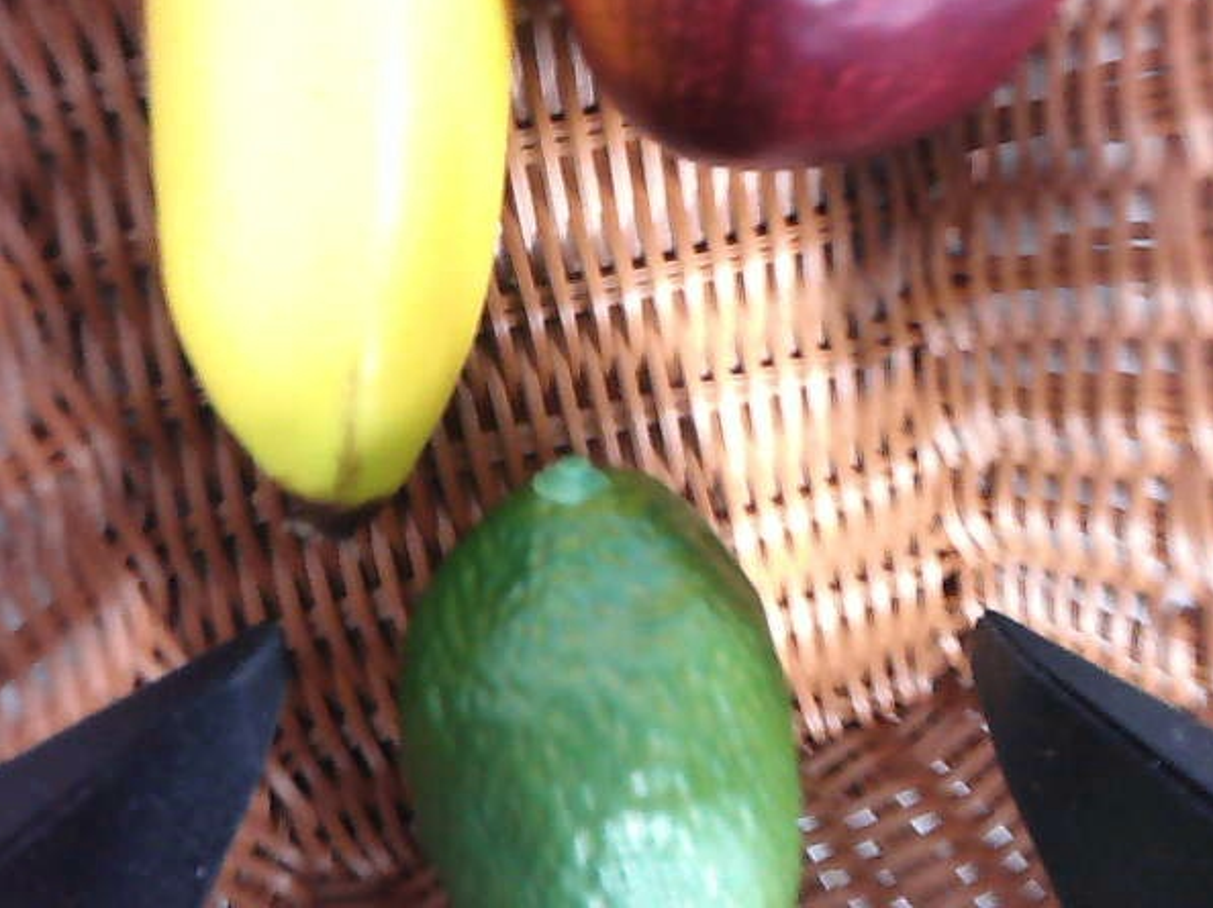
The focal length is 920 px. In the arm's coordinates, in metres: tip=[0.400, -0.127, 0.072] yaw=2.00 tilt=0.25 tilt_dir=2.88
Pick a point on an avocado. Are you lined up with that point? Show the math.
Avocado: at (601, 700)
Going straight down, the gripper lands at: (641, 641)
Gap right in the image ~ -0.007 m
Gap up in the image ~ -0.001 m
Image right, in the arm's axes = (cos(yaw), sin(yaw)) = (cos(2.00), sin(2.00)) = (-0.416, 0.909)
Image up, in the arm's axes = (-sin(yaw), cos(yaw)) = (-0.909, -0.416)
Move = gap right * image right + gap up * image up = -0.007 * (-0.416, 0.909) + (-0.001) * (-0.909, -0.416) = (0.004, -0.006) m
New position = tip + move = (0.400, -0.127) + (0.004, -0.006) = (0.404, -0.133) m
Distance to move = sqrt(0.004**2 + (-0.006)**2) = 0.007 m
Lined up (within 0.02 m)? 0.007 < 0.02, so yes
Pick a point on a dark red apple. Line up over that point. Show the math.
Dark red apple: at (815, 21)
Going straight down, the gripper lands at: (641, 641)
Gap right in the image ~ 0.015 m
Gap up in the image ~ 0.074 m
Image right, in the arm's axes = (cos(yaw), sin(yaw)) = (cos(2.00), sin(2.00)) = (-0.416, 0.909)
Image up, in the arm's axes = (-sin(yaw), cos(yaw)) = (-0.909, -0.416)
Move = gap right * image right + gap up * image up = 0.015 * (-0.416, 0.909) + 0.074 * (-0.909, -0.416) = (-0.074, -0.017) m
New position = tip + move = (0.400, -0.127) + (-0.074, -0.017) = (0.326, -0.144) m
Distance to move = sqrt((-0.074)**2 + (-0.017)**2) = 0.076 m
Lined up already (within 0.02 m)? 0.076 >= 0.02, so no
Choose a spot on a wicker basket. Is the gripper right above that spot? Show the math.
Wicker basket: at (823, 460)
Going straight down, the gripper lands at: (641, 641)
Gap right in the image ~ 0.040 m
Gap up in the image ~ 0.015 m
Image right, in the arm's axes = (cos(yaw), sin(yaw)) = (cos(2.00), sin(2.00)) = (-0.416, 0.909)
Image up, in the arm's axes = (-sin(yaw), cos(yaw)) = (-0.909, -0.416)
Move = gap right * image right + gap up * image up = 0.040 * (-0.416, 0.909) + 0.015 * (-0.909, -0.416) = (-0.030, 0.030) m
New position = tip + move = (0.400, -0.127) + (-0.030, 0.030) = (0.370, -0.097) m
Distance to move = sqrt((-0.030)**2 + 0.030**2) = 0.042 m
Lined up (within 0.02 m)? 0.042 >= 0.02, so no
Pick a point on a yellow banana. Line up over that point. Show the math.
Yellow banana: at (327, 192)
Going straight down, the gripper lands at: (641, 641)
Gap right in the image ~ -0.036 m
Gap up in the image ~ 0.058 m
Image right, in the arm's axes = (cos(yaw), sin(yaw)) = (cos(2.00), sin(2.00)) = (-0.416, 0.909)
Image up, in the arm's axes = (-sin(yaw), cos(yaw)) = (-0.909, -0.416)
Move = gap right * image right + gap up * image up = -0.036 * (-0.416, 0.909) + 0.058 * (-0.909, -0.416) = (-0.038, -0.057) m
New position = tip + move = (0.400, -0.127) + (-0.038, -0.057) = (0.362, -0.184) m
Distance to move = sqrt((-0.038)**2 + (-0.057)**2) = 0.069 m
Lined up already (within 0.02 m)? 0.069 >= 0.02, so no
